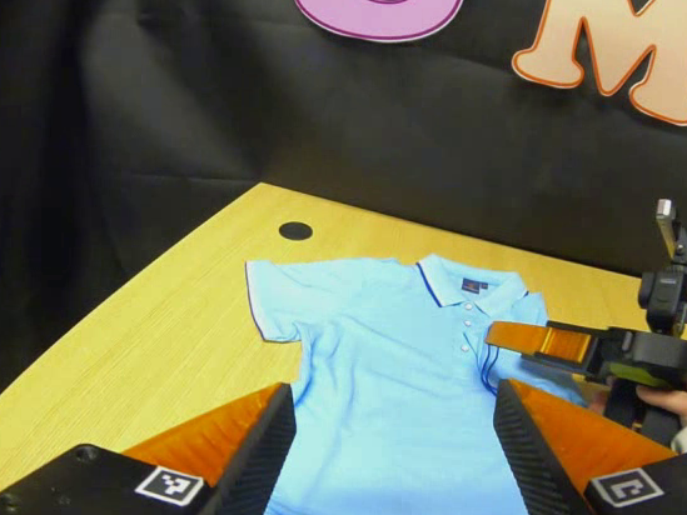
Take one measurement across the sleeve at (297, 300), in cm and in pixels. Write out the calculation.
Physical span ≈ 12.2 cm
Endpoints: (248, 300), (348, 300)
Span in pixels = 348 - 248 = 100 px
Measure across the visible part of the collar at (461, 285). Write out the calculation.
Physical span ≈ 13.7 cm
Endpoints: (423, 277), (519, 298)
Span in pixels = √((519 - 423)² + (298 - 277)²) = 98 px
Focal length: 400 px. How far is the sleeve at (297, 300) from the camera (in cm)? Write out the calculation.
Depth = focal length × physical span / span in pixels = 400 × 12.2 / 100 = 48.8 cm
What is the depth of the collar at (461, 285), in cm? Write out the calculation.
Depth = focal length × physical span / span in pixels = 400 × 13.7 / 98 = 55.9 cm
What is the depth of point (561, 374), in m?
0.394
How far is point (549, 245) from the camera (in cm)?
65.6
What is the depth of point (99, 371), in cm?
28.8
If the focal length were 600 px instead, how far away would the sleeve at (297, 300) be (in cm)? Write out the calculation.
Depth = focal length × physical span / span in pixels = 600 × 12.2 / 100 = 73.2 cm
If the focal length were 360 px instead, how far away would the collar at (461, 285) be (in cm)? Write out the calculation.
Depth = focal length × physical span / span in pixels = 360 × 13.7 / 98 = 50.3 cm
